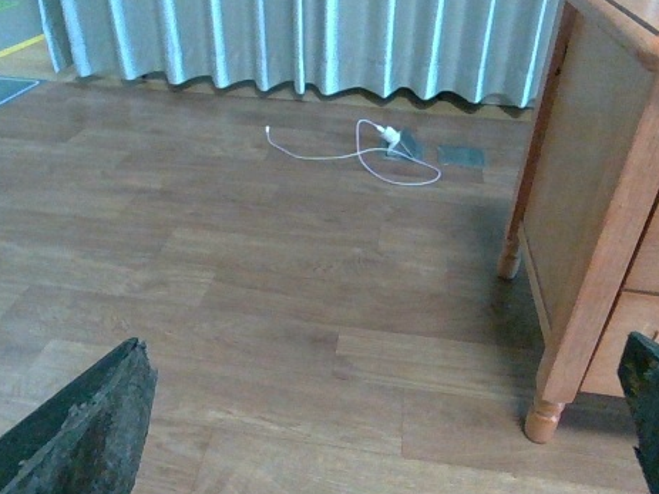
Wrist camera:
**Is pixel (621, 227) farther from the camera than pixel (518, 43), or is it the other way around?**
pixel (518, 43)

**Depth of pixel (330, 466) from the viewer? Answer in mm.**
703

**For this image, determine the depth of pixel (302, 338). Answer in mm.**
898

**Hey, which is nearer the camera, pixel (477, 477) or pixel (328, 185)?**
pixel (477, 477)

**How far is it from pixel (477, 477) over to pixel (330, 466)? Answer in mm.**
180

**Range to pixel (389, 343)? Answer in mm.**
895

